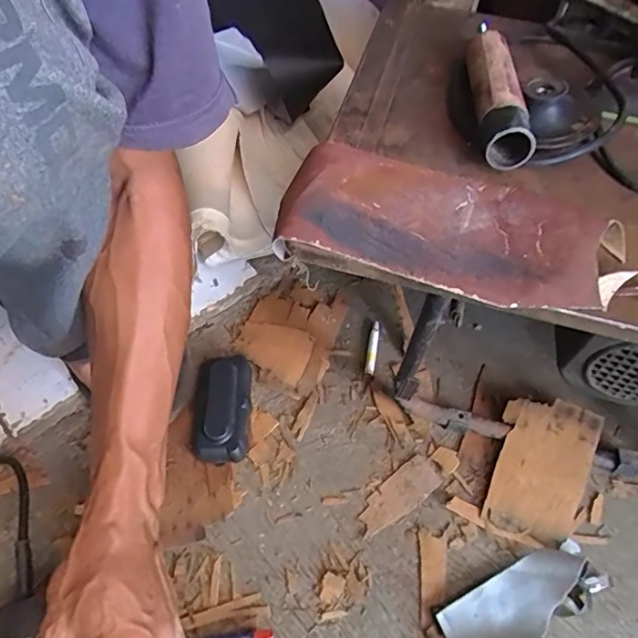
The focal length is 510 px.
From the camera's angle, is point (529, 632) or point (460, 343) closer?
point (529, 632)

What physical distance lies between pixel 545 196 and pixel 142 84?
26.1 centimetres

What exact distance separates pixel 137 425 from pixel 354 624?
0.805 ft

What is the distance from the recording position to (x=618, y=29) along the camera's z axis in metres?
0.514

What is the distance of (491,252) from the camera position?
32.1 centimetres

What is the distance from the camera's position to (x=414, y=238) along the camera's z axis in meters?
0.326

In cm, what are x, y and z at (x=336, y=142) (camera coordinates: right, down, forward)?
(1.3, -12.8, 37.0)

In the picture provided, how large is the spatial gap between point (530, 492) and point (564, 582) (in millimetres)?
78

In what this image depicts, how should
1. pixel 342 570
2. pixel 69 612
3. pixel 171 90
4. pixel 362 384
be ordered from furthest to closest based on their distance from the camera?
pixel 362 384 → pixel 342 570 → pixel 69 612 → pixel 171 90

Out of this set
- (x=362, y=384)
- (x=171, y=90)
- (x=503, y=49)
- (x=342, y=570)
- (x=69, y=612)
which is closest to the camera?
(x=171, y=90)

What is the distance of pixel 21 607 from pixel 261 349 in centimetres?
29.4

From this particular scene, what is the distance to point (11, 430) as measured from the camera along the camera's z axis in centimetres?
48.1

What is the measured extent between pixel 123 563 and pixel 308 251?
23.3cm

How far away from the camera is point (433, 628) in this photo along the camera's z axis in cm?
41.6

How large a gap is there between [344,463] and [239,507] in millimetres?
106

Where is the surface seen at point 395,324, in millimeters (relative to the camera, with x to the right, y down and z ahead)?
(86, 6, 575)

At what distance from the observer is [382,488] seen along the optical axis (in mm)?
477

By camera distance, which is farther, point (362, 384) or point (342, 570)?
point (362, 384)

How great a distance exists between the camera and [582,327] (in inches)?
12.15

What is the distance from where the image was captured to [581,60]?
0.405 meters

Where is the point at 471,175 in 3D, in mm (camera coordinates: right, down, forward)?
(107, -101, 357)

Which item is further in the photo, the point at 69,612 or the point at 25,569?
the point at 25,569

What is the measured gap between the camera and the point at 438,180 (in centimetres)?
35.4
